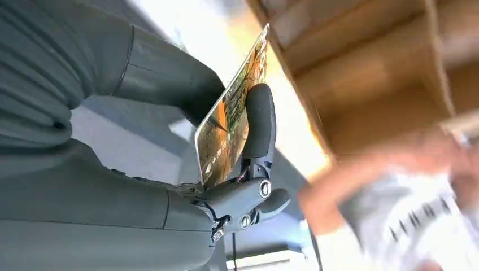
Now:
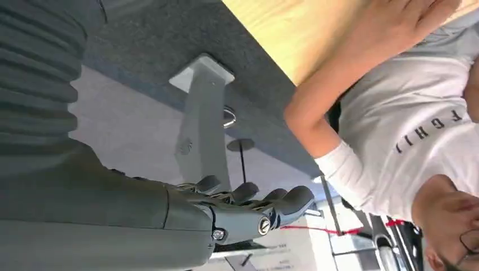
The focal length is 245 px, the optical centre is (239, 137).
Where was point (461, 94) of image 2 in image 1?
[449, 183]
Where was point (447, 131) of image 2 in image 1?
[439, 220]
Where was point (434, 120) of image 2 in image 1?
[426, 208]
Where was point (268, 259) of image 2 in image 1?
out of view
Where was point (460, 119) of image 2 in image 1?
[449, 209]
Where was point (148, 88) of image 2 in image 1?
[147, 133]
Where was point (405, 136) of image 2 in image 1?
[401, 221]
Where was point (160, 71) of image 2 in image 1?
[160, 118]
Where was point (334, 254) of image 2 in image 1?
out of view
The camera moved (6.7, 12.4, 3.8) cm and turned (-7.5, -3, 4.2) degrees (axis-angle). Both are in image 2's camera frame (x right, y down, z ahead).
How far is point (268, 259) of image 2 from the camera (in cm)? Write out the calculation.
Match in image 1: out of view, so can't triangulate
Depth by eye: about 542.0 cm
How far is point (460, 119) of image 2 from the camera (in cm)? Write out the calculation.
Match in image 1: (449, 209)
Lens distortion: small
Without the rotation = (449, 209) rotated by (7.5, 3, -4.2) degrees = (470, 162)
Disparity in y = 162 - 119 = 43 px
Pixels from centre = 162 - 137 = 25 px
Depth = (focal length * move down - pixels from centre * move ahead) / disparity = (245 * 12.4 - 25 * 3.8) / 43 = (3038 - 95) / 43 = 2943 / 43 = 68.4 cm
